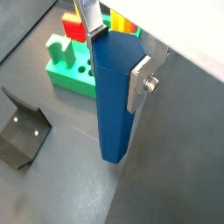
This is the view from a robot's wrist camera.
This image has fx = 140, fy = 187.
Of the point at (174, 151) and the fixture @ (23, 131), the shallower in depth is the point at (174, 151).
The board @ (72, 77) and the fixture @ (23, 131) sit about 17.0 cm from each other.
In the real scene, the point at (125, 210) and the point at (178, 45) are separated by 24.1 cm, point to point.
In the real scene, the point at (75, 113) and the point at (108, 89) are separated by 27.5 cm, point to point.
